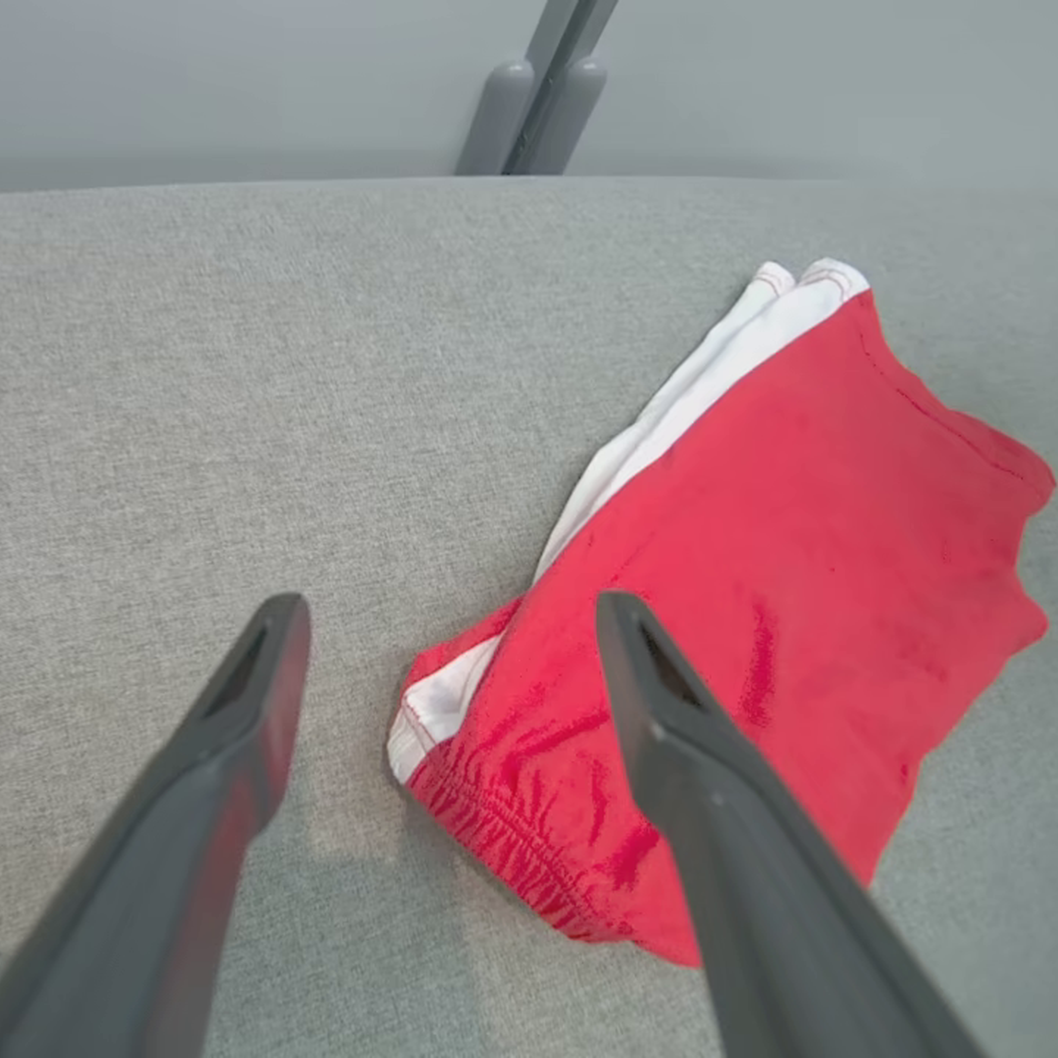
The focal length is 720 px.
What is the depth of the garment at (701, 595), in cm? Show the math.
Physical size ≈ 16.0 cm
Endpoints: (576, 485), (913, 781)
Size in pixels = √((913 - 576)² + (781 - 485)²) = 449 px
Depth = focal length × physical size / size in pixels = 720 × 16.0 / 449 = 25.7 cm
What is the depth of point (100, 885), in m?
0.064
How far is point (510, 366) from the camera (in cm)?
29.4
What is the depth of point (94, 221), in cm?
27.3
